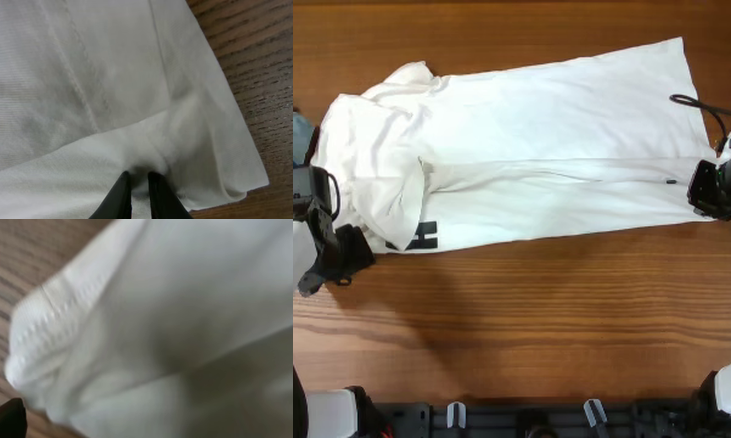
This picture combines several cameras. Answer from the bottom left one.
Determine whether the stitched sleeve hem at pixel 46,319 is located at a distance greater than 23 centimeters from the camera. nope
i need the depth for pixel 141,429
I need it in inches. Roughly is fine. 4
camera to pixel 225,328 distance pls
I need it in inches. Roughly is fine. 4
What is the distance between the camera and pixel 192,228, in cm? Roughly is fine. 8
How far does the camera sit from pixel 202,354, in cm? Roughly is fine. 10
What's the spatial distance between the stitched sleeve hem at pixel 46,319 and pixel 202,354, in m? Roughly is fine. 0.06
